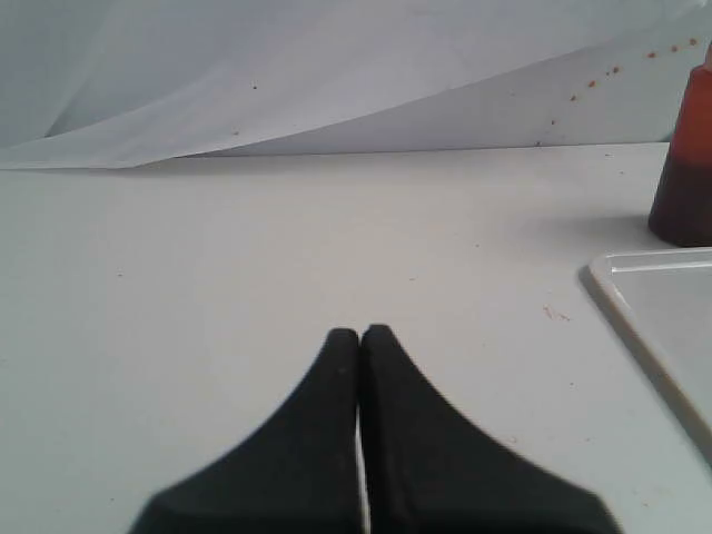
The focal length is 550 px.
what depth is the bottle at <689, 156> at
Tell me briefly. The bottle at <689, 156> sits 47.4cm from the camera.
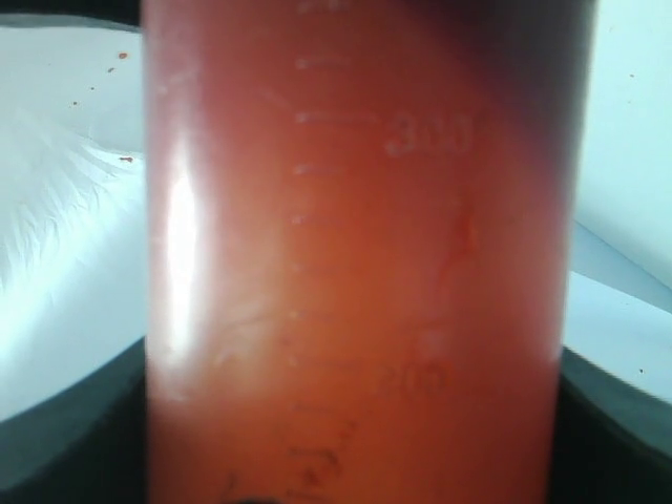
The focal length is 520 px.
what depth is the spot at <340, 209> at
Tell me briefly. The spot at <340, 209> sits 6.3cm from the camera.
